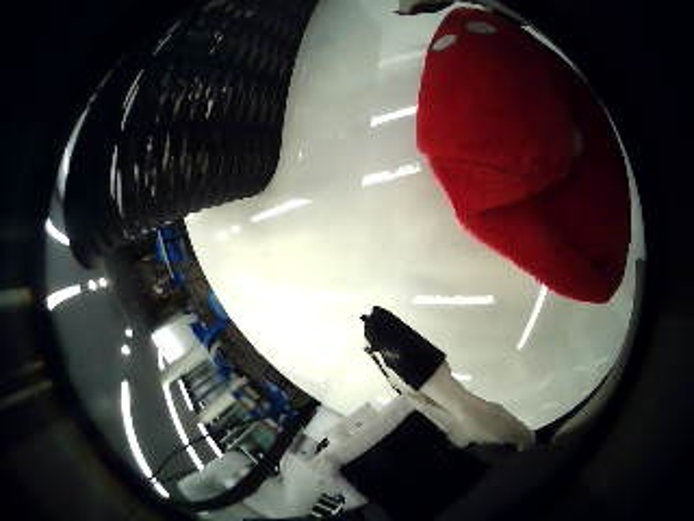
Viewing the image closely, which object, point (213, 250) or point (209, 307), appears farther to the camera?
point (209, 307)

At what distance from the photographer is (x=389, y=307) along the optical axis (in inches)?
3.94

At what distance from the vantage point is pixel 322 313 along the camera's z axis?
0.439ft

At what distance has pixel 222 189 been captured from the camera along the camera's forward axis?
3.25 inches

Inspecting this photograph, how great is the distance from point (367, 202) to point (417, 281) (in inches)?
2.03

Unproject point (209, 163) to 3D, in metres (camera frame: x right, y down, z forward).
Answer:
(-0.072, -0.050, 0.063)

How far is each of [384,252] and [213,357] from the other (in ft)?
22.80

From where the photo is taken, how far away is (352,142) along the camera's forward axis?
7.8cm

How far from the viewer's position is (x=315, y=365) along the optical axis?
174 millimetres

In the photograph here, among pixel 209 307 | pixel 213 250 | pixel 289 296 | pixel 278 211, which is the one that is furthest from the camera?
pixel 209 307

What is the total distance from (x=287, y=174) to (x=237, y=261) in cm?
13.9

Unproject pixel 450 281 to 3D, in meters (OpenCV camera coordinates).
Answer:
(0.057, 0.013, 0.077)

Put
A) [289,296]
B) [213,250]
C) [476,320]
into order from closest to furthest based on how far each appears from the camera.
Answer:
[476,320] → [289,296] → [213,250]

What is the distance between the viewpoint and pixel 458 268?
0.239 ft

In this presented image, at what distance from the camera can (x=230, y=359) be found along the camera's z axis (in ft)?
14.23

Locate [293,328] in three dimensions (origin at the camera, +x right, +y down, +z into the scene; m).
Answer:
(-0.055, 0.079, 0.166)

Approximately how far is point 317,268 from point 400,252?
0.06 m

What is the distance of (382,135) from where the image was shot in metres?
0.07

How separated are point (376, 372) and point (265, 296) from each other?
14.1cm

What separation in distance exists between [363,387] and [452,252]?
0.536 feet

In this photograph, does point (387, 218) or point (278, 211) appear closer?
point (387, 218)

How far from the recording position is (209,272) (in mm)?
271

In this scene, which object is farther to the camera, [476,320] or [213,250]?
[213,250]
